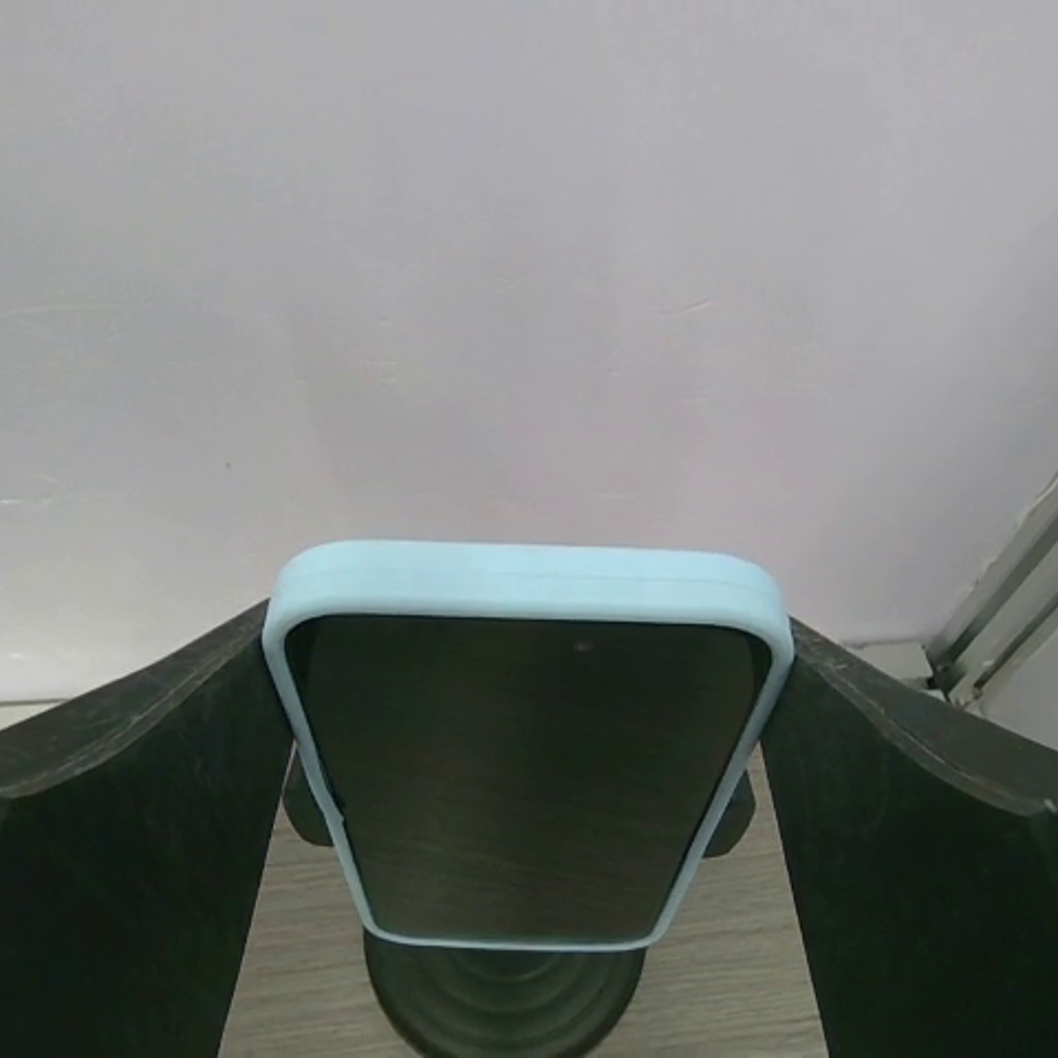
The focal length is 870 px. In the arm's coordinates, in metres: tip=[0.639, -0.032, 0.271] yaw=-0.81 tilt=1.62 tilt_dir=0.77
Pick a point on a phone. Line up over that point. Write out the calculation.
Phone: pixel (530, 721)
Where the gripper would land: (495, 994)
Gap right in the picture ≈ 0.001 m
Gap up in the picture ≈ -0.021 m (as if seen from straight overhead; perspective puts the point's pixel above the landing spot)
Picture right, in the arm's axes = (cos(yaw), sin(yaw)) = (cos(-0.81), sin(-0.81)) = (0.689, -0.724)
Picture up, in the arm's axes = (-sin(yaw), cos(yaw)) = (0.724, 0.689)
Move = gap right × picture right + gap up × picture up = 0.001 × (0.689, -0.724) + (-0.021) × (0.724, 0.689) = (-0.015, -0.015) m
Goal = tip + move = (0.639, -0.032) + (-0.015, -0.015) = (0.624, -0.047) m
Distance to move = √((-0.015)² + (-0.015)²) = 0.021 m
Already lined up (within 0.02 m)? 0.021 ≥ 0.02, so no
